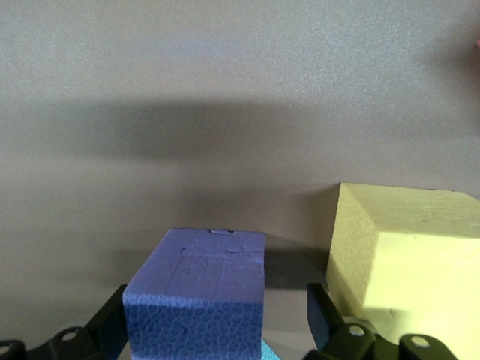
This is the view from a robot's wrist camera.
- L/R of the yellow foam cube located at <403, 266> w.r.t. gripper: right
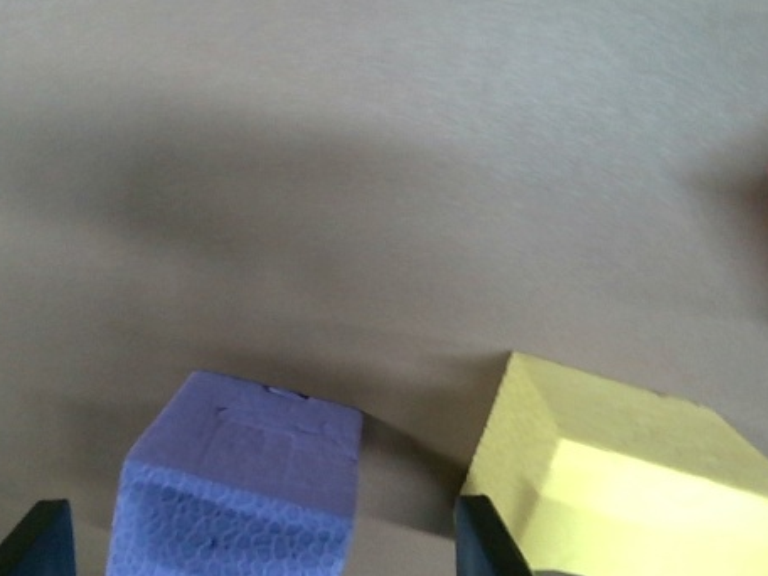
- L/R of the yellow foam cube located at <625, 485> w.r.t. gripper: right
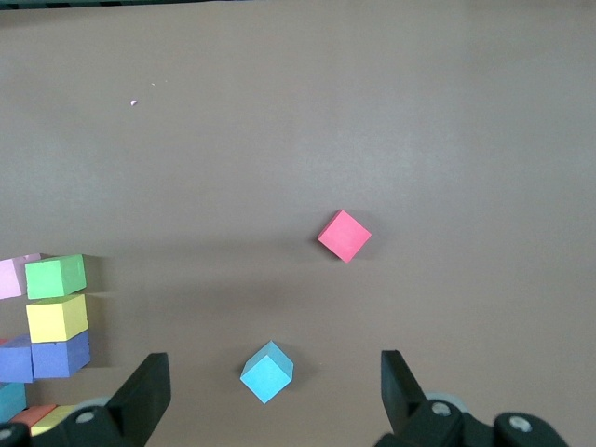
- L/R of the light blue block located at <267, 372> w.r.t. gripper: left
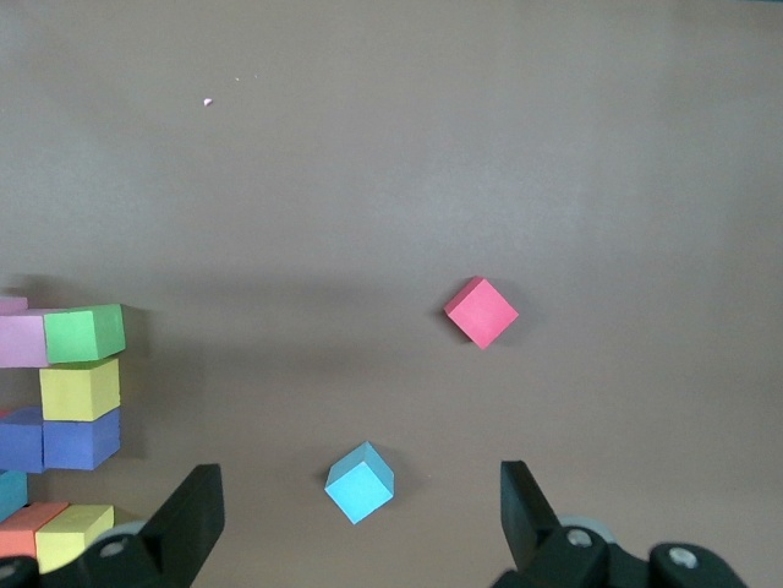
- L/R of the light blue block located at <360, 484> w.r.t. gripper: left
